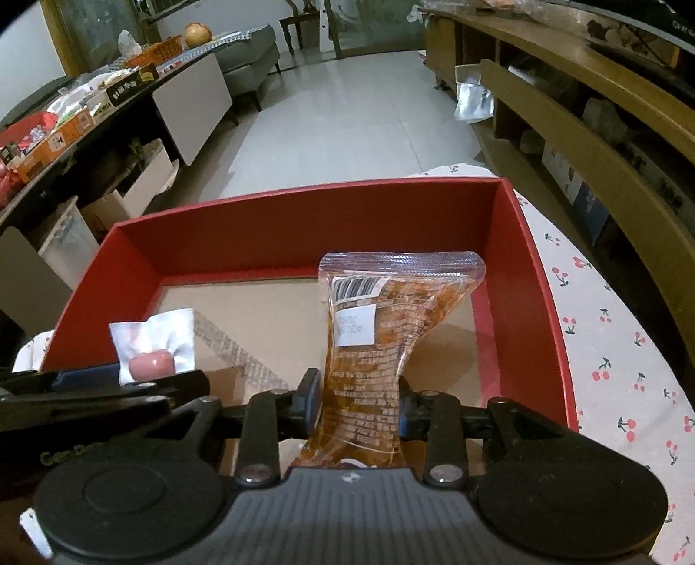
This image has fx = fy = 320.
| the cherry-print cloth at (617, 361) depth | 15.1 centimeters. |
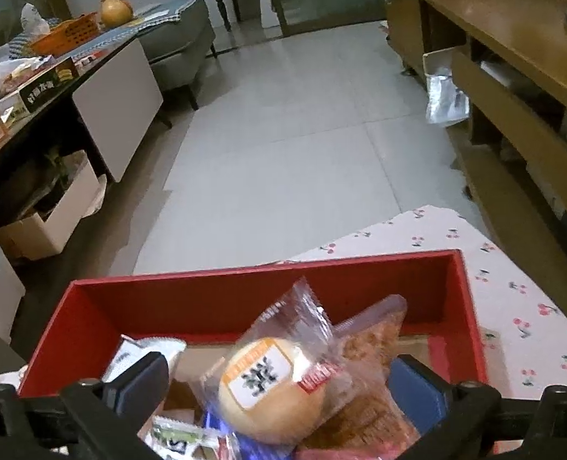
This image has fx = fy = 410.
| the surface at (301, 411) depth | 18.5 centimeters. |
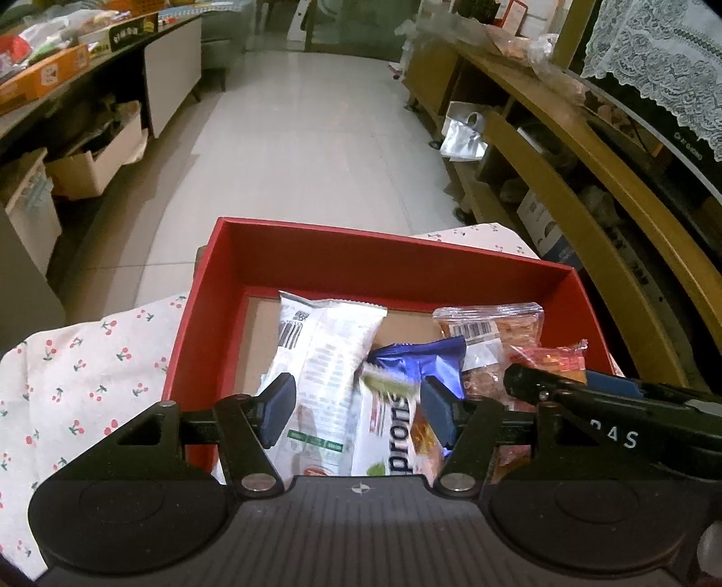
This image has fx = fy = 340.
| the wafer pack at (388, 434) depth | 17.7 centimeters. |
